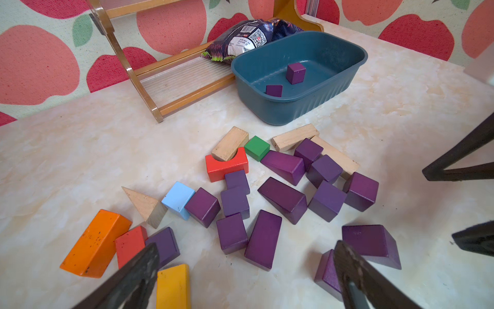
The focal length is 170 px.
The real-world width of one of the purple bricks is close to 3.2cm.
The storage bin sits 27.6cm from the camera.
